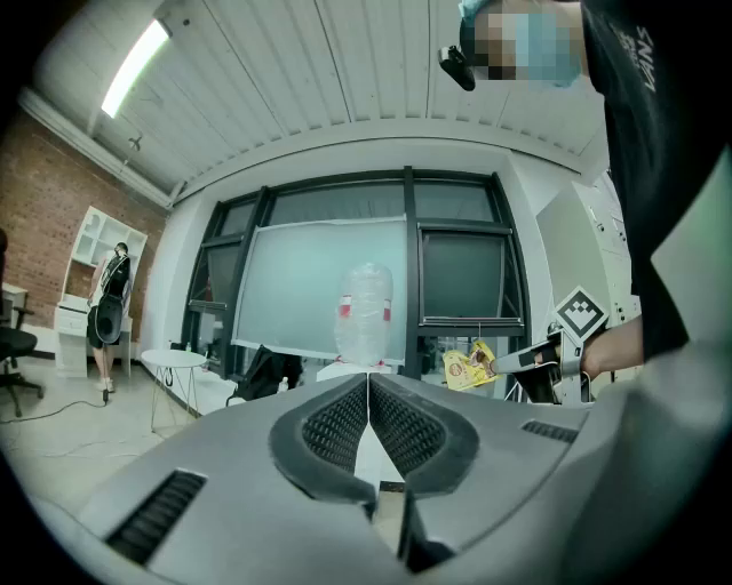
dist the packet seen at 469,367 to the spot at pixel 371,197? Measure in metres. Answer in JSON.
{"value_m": 1.96}
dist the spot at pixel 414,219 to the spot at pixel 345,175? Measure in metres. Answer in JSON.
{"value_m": 1.05}
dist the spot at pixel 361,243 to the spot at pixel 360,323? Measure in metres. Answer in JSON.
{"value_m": 1.02}
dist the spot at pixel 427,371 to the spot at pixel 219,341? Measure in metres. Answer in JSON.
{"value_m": 2.31}
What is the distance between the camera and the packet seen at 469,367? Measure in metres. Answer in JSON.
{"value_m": 0.26}
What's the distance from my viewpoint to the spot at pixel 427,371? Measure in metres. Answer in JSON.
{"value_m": 1.35}
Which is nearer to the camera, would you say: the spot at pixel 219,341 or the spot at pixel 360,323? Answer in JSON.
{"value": "spot at pixel 360,323"}
